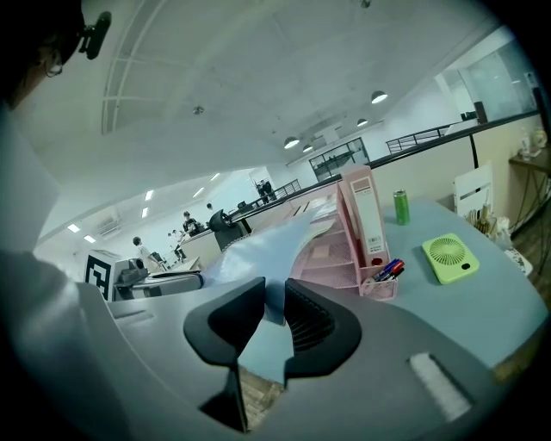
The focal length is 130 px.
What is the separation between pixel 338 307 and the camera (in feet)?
0.195

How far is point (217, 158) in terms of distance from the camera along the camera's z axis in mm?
2986

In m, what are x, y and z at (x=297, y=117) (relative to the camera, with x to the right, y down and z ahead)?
(0.740, -3.452, 3.920)

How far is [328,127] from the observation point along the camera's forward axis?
4956 mm

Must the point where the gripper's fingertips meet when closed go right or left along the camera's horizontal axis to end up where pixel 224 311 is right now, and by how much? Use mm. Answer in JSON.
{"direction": "left", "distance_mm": 23}

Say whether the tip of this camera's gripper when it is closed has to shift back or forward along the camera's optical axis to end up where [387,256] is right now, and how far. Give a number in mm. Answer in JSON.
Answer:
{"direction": "forward", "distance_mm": 157}

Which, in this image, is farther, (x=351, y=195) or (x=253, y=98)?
(x=253, y=98)

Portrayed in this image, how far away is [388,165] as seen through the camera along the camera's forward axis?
21.83 inches

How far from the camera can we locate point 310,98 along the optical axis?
3.129 meters

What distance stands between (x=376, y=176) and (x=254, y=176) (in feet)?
16.661

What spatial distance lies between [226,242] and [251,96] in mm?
3281

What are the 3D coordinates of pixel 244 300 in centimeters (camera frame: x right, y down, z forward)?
(-2.2, 5.8, 7.9)

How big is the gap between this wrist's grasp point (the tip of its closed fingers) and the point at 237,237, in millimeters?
926

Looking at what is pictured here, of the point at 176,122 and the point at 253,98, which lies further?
the point at 253,98

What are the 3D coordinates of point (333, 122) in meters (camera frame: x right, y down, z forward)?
(2.535, -4.115, 4.775)

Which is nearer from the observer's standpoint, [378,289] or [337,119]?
[378,289]

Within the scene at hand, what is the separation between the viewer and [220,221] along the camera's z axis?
996mm

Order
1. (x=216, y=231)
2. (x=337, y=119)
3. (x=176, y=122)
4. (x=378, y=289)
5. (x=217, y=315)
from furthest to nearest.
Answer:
1. (x=337, y=119)
2. (x=176, y=122)
3. (x=216, y=231)
4. (x=378, y=289)
5. (x=217, y=315)

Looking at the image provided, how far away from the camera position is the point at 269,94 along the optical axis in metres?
2.511

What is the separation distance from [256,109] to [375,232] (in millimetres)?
3931

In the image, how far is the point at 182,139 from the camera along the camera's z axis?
209.3 centimetres

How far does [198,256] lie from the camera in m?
1.693

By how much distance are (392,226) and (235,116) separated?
3.793 m

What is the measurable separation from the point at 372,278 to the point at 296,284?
0.306 meters

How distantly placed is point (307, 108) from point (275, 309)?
5155mm

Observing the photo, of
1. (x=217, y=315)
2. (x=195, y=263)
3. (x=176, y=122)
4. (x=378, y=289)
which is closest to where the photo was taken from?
(x=217, y=315)

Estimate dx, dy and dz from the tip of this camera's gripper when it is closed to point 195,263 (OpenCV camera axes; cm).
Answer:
(-105.1, 57.4, 138.4)
